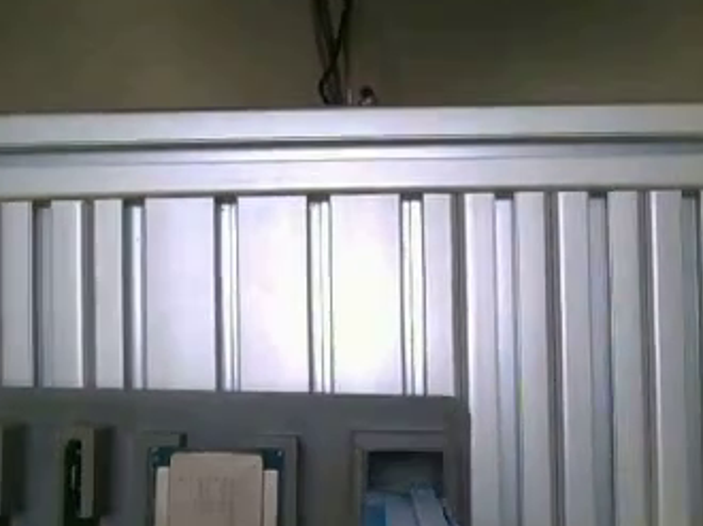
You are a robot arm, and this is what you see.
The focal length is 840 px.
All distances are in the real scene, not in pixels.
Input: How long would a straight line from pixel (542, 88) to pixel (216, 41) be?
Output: My estimate is 46.8 cm.
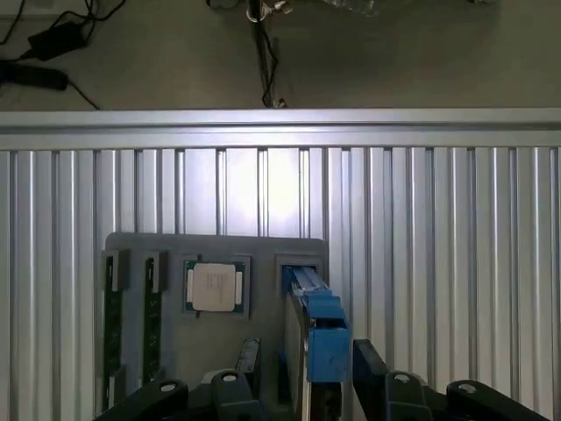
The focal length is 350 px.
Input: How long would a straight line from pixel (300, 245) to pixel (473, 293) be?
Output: My estimate is 17.2 cm.
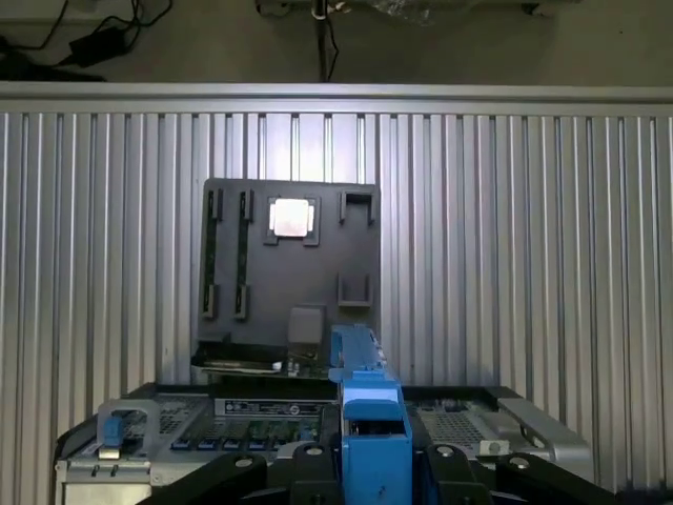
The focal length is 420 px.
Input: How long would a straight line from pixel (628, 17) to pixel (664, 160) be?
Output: My estimate is 124.0 cm.
